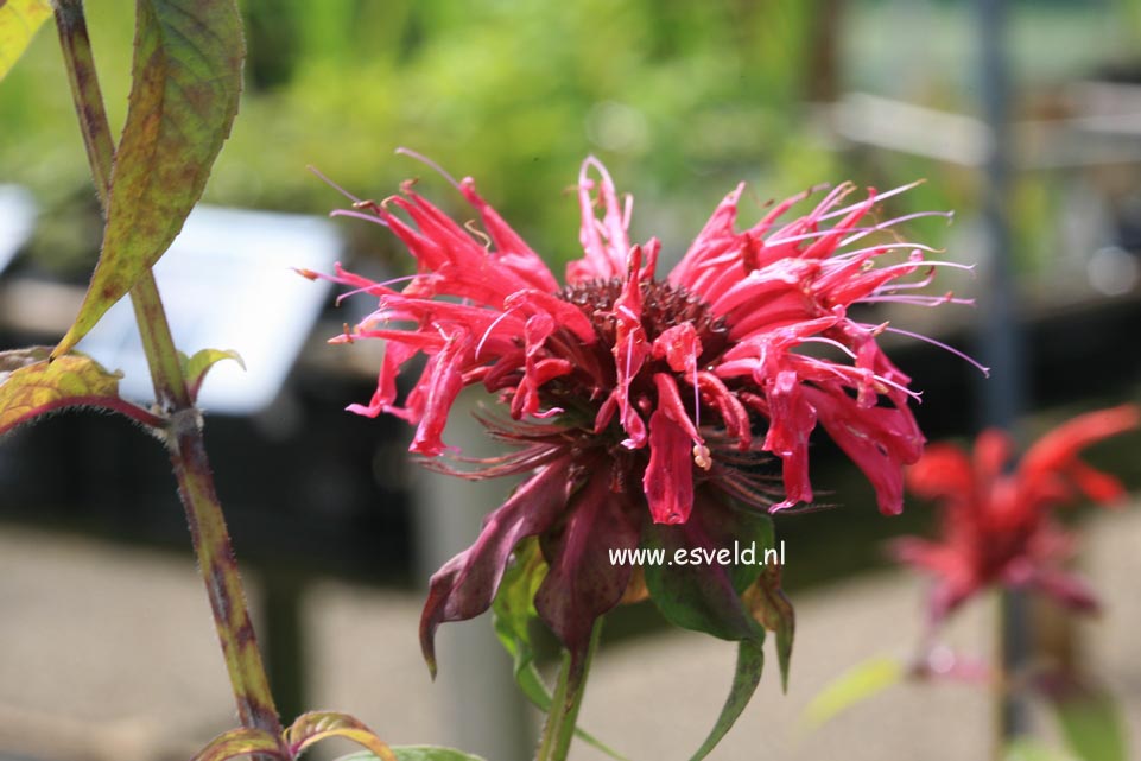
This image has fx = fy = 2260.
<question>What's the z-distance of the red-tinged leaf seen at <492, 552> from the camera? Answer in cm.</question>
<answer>23 centimetres.</answer>
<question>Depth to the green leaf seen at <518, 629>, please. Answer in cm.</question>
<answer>24 centimetres.</answer>
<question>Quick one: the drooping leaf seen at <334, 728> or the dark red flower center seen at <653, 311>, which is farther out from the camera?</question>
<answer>The dark red flower center.</answer>
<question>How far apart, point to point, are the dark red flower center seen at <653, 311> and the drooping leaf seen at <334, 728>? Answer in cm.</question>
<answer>6 centimetres.</answer>
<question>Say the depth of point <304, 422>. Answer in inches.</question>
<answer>23 inches.</answer>
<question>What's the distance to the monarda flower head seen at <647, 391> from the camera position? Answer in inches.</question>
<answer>9 inches.</answer>
